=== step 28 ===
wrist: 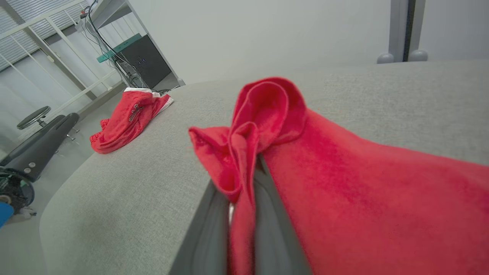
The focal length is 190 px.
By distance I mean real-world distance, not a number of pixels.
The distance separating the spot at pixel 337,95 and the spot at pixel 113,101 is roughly two hundred eighty-six centimetres.
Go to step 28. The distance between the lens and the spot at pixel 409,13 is forty-two centimetres.
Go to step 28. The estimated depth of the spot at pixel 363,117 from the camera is twenty centimetres.
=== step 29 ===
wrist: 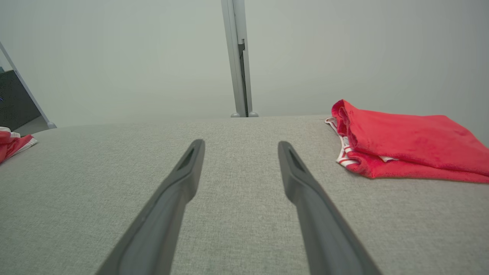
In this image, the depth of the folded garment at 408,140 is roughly twenty-five centimetres.
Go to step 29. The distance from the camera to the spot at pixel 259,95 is seventy centimetres.
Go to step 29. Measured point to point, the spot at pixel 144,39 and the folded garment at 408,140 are seventy-seven centimetres apart.
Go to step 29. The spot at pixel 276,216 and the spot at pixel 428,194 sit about eighteen centimetres from each other.
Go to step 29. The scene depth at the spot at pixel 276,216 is twenty centimetres.
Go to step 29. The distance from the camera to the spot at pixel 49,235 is twenty centimetres.
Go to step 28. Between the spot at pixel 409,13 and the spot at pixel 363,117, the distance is forty-three centimetres.
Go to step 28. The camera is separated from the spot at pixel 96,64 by two hundred forty-six centimetres.
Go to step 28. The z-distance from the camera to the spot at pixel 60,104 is two hundred thirty-three centimetres.
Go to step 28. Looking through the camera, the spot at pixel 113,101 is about two hundred forty-one centimetres away.
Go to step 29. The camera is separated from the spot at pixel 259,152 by thirty centimetres.
